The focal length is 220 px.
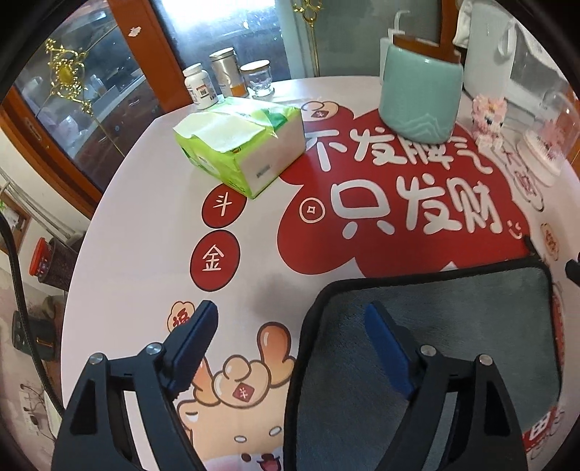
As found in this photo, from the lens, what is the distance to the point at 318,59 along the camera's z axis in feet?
1.21

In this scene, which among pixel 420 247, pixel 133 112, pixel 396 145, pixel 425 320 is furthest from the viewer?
pixel 133 112

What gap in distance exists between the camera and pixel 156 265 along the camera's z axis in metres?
0.22

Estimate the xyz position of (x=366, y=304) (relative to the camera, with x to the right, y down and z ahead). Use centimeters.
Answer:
(6.0, 4.5, 15.9)

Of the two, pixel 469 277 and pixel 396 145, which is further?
pixel 396 145

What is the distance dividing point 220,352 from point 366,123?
331 mm

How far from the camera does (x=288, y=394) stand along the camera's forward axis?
135 millimetres

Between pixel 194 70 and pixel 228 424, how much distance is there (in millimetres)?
542

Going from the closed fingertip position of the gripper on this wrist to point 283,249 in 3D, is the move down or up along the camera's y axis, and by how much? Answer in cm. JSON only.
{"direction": "up", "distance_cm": 3.1}

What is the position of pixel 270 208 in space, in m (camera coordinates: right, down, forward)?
(-0.018, -0.038, 0.228)

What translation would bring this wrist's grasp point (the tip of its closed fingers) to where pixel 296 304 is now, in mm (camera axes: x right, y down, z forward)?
(7, 14, 48)

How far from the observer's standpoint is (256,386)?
5.99 inches

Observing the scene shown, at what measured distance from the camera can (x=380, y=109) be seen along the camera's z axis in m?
0.25

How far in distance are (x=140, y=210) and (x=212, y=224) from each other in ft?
0.48

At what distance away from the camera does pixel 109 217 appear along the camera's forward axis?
288 mm

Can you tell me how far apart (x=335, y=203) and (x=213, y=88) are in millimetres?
374

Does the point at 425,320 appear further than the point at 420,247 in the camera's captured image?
No

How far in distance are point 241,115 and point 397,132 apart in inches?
7.88

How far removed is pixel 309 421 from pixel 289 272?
0.406 ft

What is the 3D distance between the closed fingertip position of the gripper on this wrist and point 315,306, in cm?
3.8

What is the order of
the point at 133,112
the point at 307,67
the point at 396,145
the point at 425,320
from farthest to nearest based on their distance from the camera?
the point at 133,112
the point at 307,67
the point at 396,145
the point at 425,320

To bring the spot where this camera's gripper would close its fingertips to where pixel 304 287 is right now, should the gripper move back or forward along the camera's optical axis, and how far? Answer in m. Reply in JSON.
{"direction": "forward", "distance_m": 0.054}

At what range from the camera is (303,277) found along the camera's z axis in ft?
0.62

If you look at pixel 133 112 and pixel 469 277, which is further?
pixel 133 112

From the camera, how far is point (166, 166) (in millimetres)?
308

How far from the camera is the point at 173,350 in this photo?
71mm

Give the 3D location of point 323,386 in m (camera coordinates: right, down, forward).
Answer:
(0.025, 0.100, 0.135)
